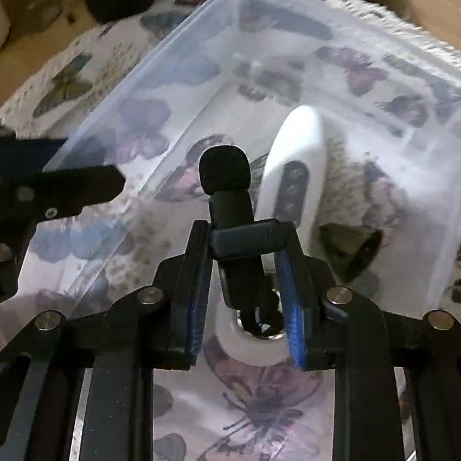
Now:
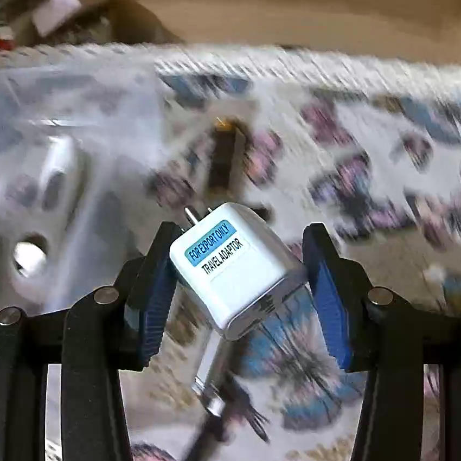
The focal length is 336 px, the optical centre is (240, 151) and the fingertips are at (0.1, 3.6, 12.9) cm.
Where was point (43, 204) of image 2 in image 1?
[275, 206]
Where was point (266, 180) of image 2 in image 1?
out of view
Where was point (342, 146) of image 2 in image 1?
out of view
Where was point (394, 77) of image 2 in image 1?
out of view
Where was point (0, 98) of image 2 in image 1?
[221, 17]
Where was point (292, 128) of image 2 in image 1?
out of view
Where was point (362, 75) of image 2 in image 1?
out of view
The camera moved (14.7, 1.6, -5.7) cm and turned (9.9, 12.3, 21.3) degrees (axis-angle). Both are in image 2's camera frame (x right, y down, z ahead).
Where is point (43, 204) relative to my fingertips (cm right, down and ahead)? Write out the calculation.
Match in image 1: (275, 206)
Lens distortion: too large to triangulate
Depth ≈ 21.6 cm
Right of the camera ≈ -14.6 cm
Down from the camera ≈ 4.0 cm
Offset = (right, down, depth) - fingertips = (-14.6, 4.0, 21.6) - (0.1, 3.6, 12.9) = (-14.7, 0.4, 8.7) cm
If I closed now, would that point be between the fingertips? no
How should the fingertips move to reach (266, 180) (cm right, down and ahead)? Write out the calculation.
Match in image 1: out of view, so can't triangulate
Depth ≈ 25.4 cm
Right of the camera = (x - centre x) × depth / focal length = (266 - 240) × 25.4 / 336 = 2.0 cm
Down from the camera = (y - centre y) × depth / focal length = (180 - 151) × 25.4 / 336 = 2.2 cm
Offset = (right, down, depth) - fingertips = (2.0, 2.2, 25.4) - (0.1, 3.6, 12.9) = (1.9, -1.4, 12.5) cm
If I closed now, would that point be between the fingertips? no
